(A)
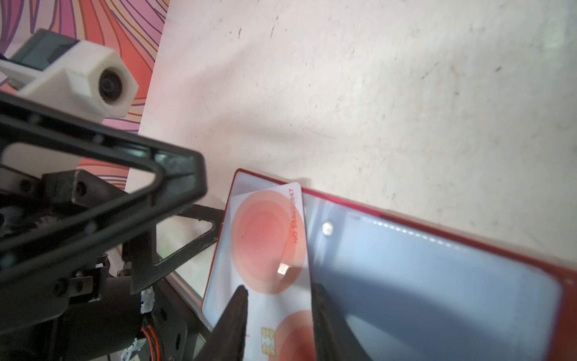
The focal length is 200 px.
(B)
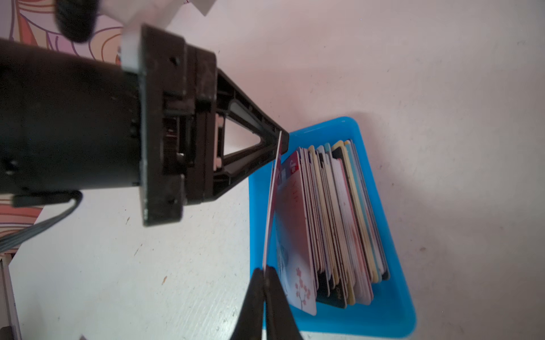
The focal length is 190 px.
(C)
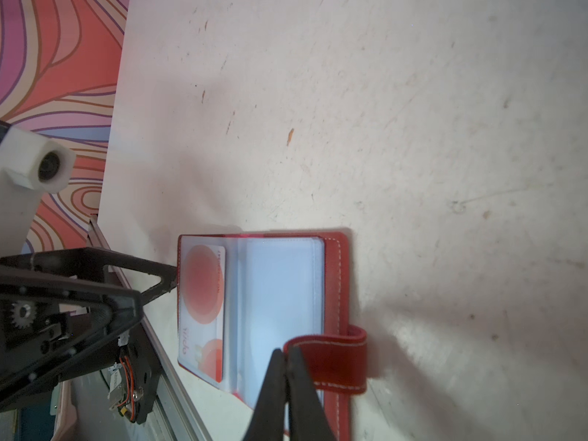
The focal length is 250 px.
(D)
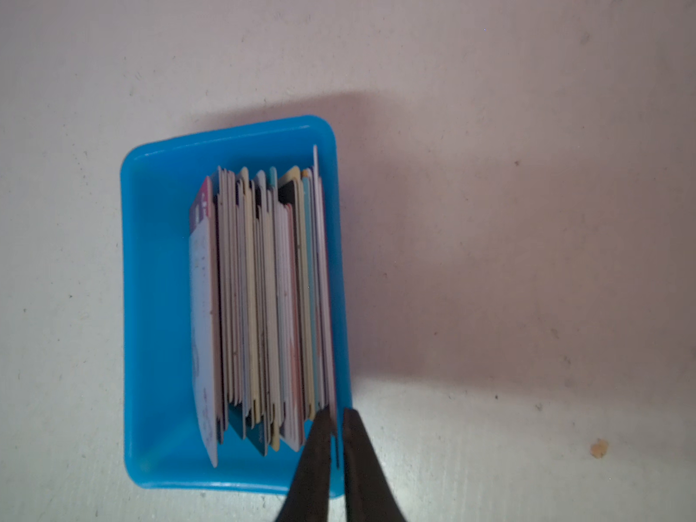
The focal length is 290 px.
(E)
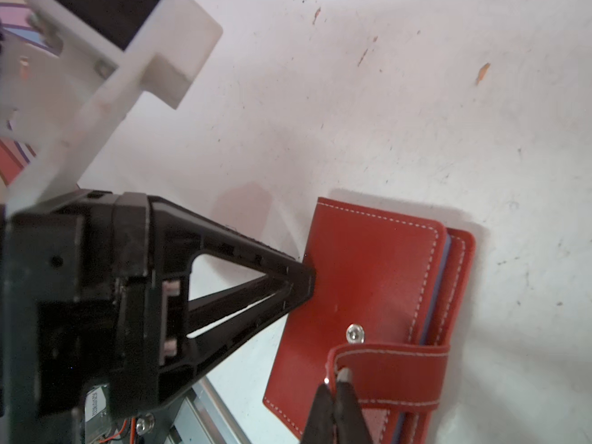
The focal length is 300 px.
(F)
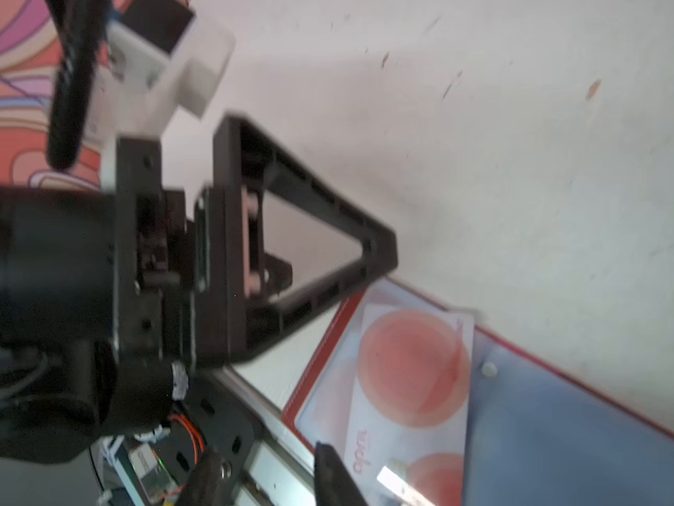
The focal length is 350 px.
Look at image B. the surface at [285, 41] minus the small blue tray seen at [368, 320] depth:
17.2 cm
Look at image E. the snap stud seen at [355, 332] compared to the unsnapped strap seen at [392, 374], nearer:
the unsnapped strap
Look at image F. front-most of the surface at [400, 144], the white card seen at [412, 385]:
the white card seen at [412, 385]
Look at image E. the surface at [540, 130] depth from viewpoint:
10.9 cm
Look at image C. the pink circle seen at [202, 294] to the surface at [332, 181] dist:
12.2 cm
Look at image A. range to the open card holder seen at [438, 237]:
7.3 cm
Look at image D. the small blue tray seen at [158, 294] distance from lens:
12.4 cm
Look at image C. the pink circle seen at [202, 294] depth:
17.9 cm
